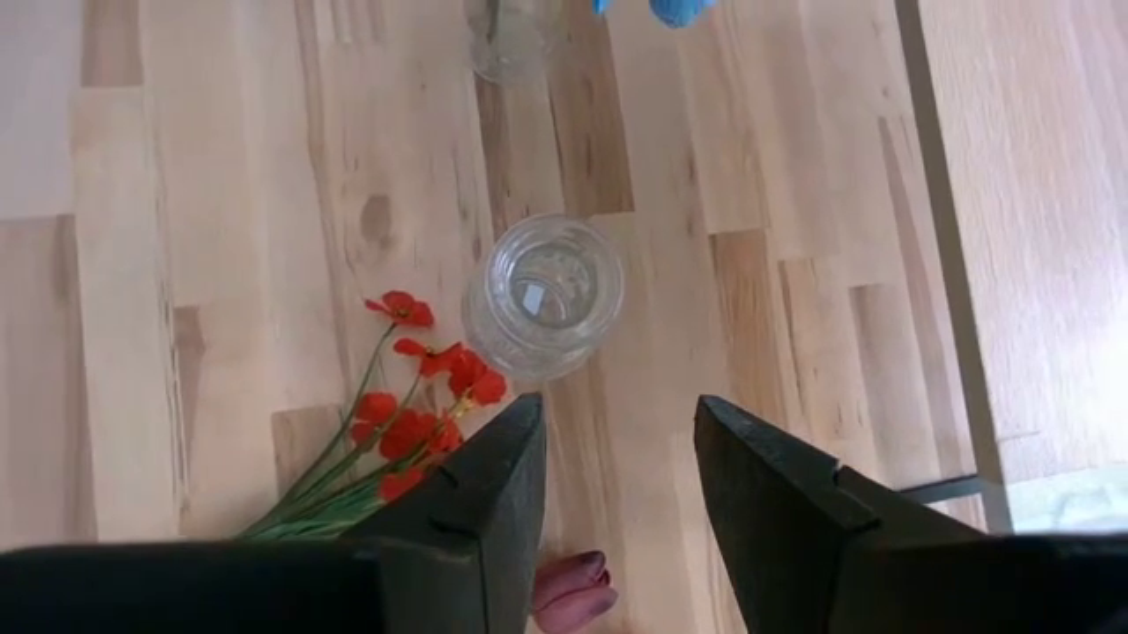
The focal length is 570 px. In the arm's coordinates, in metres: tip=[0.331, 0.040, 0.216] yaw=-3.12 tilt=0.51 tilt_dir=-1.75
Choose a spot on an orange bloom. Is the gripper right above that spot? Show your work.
Orange bloom: pixel (436, 361)
Where the gripper would land: (550, 402)
Error right in the picture ≈ -0.065 m
Error up in the picture ≈ 0.021 m
Picture right, in the arm's axes = (cos(yaw), sin(yaw)) = (cos(-3.12), sin(-3.12)) = (-1.000, -0.022)
Picture up, in the arm's axes = (-sin(yaw), cos(yaw)) = (0.022, -1.000)
Move = error right × picture right + error up × picture up = -0.065 × (-1.000, -0.022) + 0.021 × (0.022, -1.000) = (0.065, -0.020) m
Goal = tip + move = (0.331, 0.040) + (0.065, -0.020) = (0.396, 0.020) m
Distance to move = √(0.065² + (-0.020)²) = 0.068 m
Lined up (within 0.02 m)? 0.068 ≥ 0.02, so no
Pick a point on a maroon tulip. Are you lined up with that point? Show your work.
Maroon tulip: pixel (573, 592)
Where the gripper would land: (550, 402)
Error right in the picture ≈ 0.012 m
Error up in the picture ≈ -0.098 m
Picture right, in the arm's axes = (cos(yaw), sin(yaw)) = (cos(-3.12), sin(-3.12)) = (-1.000, -0.022)
Picture up, in the arm's axes = (-sin(yaw), cos(yaw)) = (0.022, -1.000)
Move = error right × picture right + error up × picture up = 0.012 × (-1.000, -0.022) + (-0.098) × (0.022, -1.000) = (-0.014, 0.098) m
Goal = tip + move = (0.331, 0.040) + (-0.014, 0.098) = (0.317, 0.138) m
Distance to move = √((-0.014)² + 0.098²) = 0.099 m
Lined up (within 0.02 m)? 0.099 ≥ 0.02, so no
